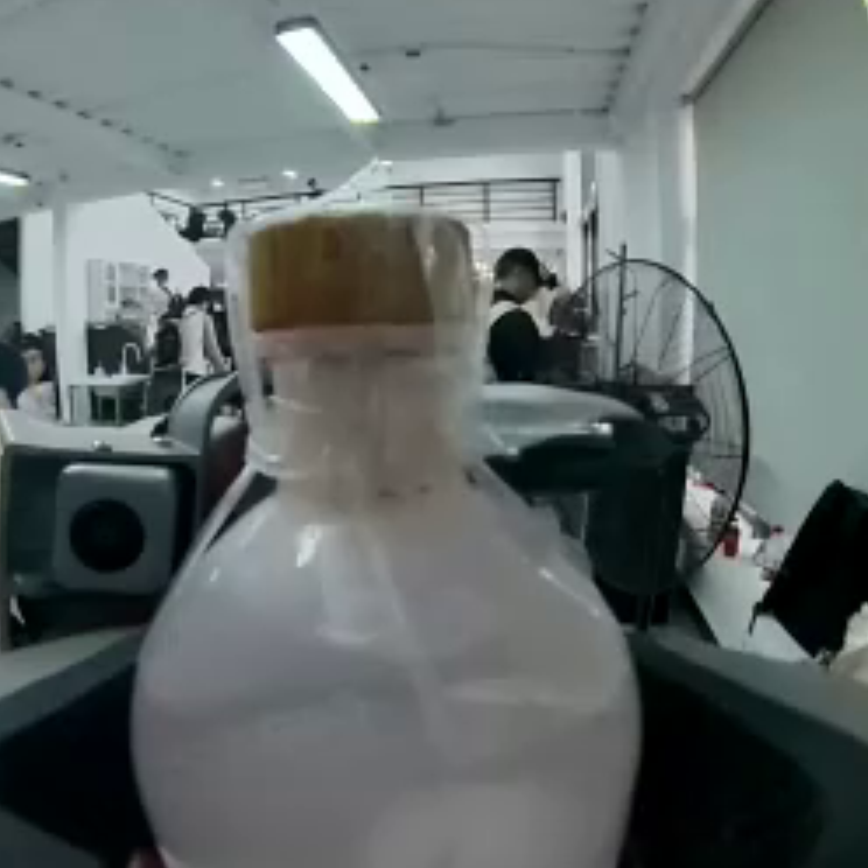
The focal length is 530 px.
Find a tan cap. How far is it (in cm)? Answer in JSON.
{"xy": [341, 264], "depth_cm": 8.0}
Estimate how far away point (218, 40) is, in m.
2.571
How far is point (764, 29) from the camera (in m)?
1.680
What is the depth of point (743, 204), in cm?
213.8
